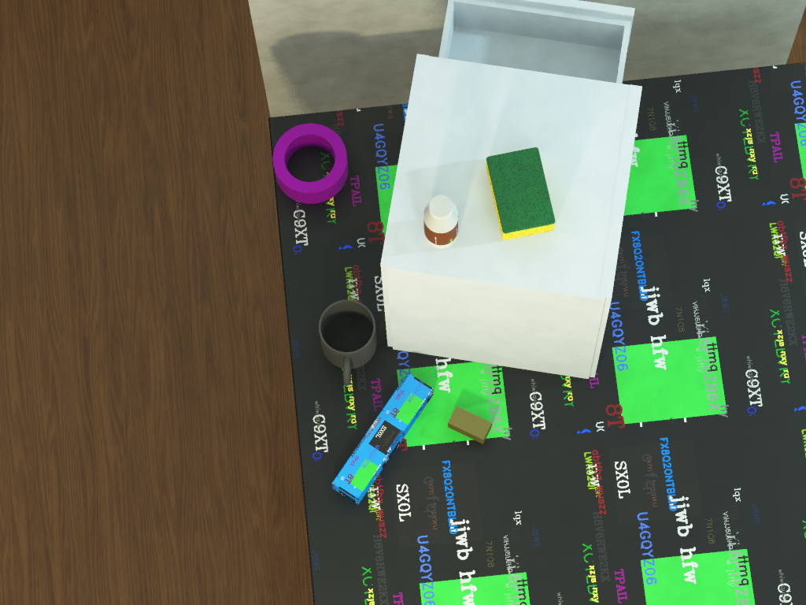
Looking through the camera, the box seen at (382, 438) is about 3.55 meters away.
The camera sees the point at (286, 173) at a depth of 3.66 meters.
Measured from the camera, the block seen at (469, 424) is 3.56 meters away.
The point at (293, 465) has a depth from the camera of 4.42 meters.
